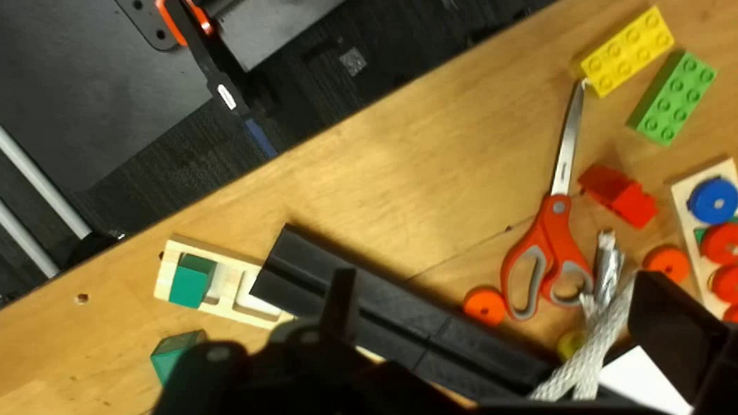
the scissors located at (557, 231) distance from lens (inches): 16
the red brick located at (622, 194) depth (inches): 14
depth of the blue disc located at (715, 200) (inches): 16
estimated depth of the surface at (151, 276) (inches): 17
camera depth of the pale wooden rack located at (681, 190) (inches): 16
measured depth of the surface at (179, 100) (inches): 17
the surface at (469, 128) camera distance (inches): 16
